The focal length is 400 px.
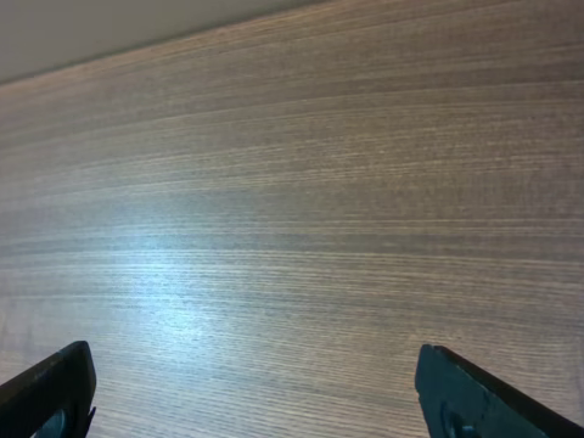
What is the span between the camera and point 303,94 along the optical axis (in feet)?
1.120

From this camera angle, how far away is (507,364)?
0.244m

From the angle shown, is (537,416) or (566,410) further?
(566,410)

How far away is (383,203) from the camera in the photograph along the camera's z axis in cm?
29.4

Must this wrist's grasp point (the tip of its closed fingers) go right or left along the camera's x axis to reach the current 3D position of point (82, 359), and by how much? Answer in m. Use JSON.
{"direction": "left", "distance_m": 0.040}

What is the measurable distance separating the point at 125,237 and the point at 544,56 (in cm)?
36.5

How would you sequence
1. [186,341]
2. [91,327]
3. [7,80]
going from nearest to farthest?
[186,341] → [91,327] → [7,80]

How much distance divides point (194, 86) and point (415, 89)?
20.8 cm

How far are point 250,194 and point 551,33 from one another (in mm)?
249

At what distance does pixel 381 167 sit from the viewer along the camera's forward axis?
30.2 cm

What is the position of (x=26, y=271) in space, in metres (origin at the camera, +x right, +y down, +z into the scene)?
(-0.277, 0.055, 0.390)

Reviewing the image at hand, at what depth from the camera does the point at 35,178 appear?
42.4cm

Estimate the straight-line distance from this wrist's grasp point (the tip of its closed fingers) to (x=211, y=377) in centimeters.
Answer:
22.8

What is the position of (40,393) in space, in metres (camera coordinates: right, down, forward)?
(-0.046, 0.032, 0.068)

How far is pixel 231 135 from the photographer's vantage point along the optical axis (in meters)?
0.354

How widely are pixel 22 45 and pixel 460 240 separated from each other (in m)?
0.492

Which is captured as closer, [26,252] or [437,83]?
[437,83]

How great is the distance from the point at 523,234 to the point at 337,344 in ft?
0.461

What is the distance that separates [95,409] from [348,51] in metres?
0.371

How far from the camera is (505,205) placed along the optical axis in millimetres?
269

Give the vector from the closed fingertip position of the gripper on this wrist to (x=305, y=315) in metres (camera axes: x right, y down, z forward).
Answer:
(0.017, 0.036, 0.194)

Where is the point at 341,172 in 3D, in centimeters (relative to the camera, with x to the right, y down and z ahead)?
(3.8, -3.7, 31.1)

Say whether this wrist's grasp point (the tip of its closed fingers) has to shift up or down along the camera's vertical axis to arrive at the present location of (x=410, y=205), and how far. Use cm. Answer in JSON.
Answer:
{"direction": "up", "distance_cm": 4.5}

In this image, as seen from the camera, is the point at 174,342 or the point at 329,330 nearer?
the point at 329,330

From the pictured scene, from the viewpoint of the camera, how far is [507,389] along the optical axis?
72 millimetres

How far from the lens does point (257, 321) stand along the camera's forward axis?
29.9 centimetres

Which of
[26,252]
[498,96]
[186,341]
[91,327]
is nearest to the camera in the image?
[498,96]
